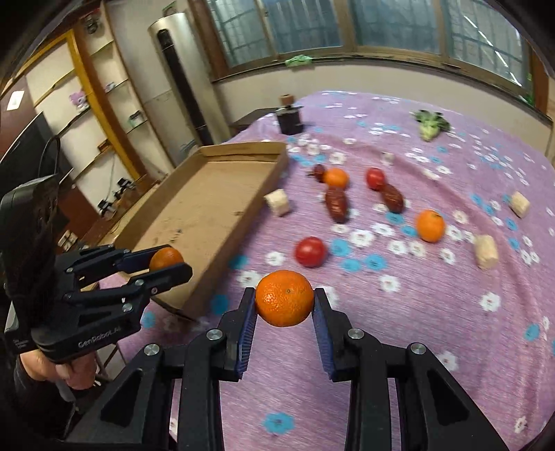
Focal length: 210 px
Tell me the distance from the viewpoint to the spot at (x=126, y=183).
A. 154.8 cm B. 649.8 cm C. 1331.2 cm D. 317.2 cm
A
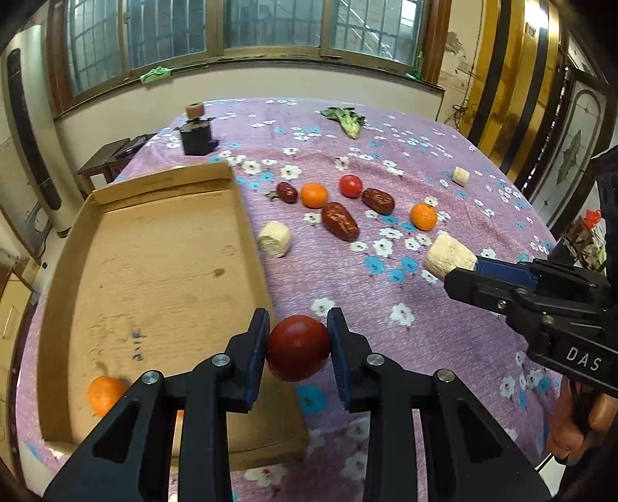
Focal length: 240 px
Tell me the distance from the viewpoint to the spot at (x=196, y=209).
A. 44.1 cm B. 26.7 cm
B
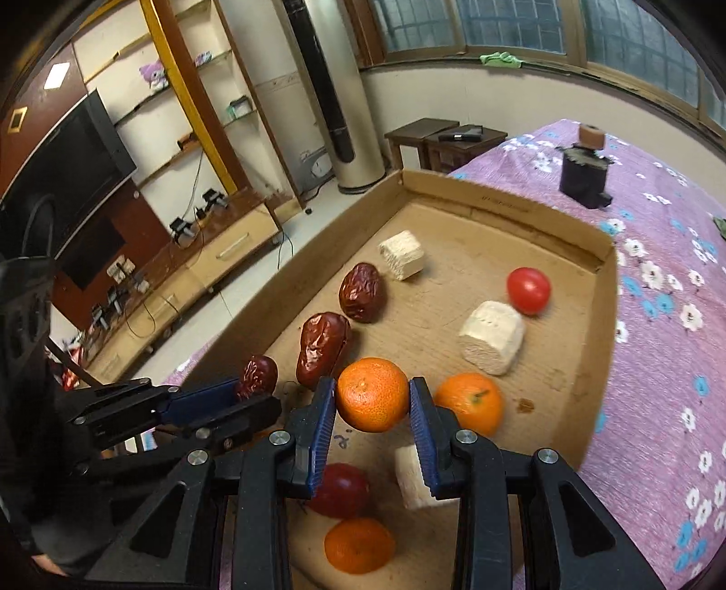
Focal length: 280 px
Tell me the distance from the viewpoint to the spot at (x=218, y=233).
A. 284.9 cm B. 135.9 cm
B
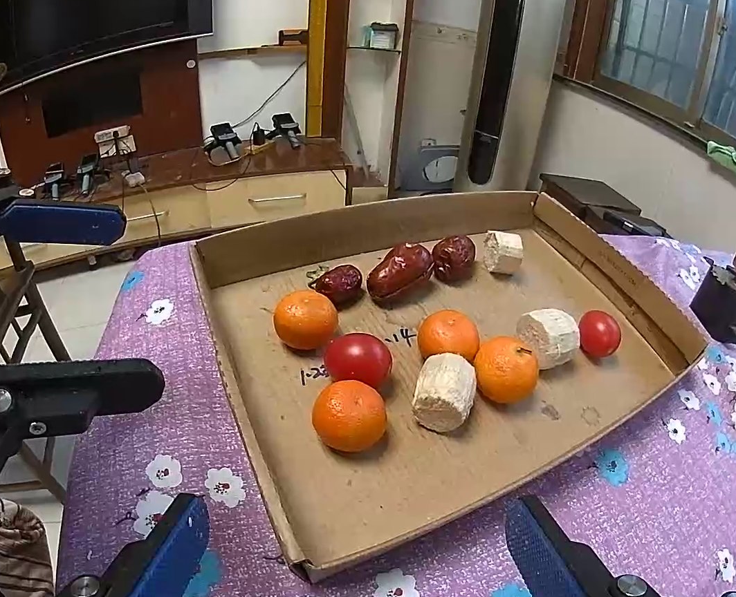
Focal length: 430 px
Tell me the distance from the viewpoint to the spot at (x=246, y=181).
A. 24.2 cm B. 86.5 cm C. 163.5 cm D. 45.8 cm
C
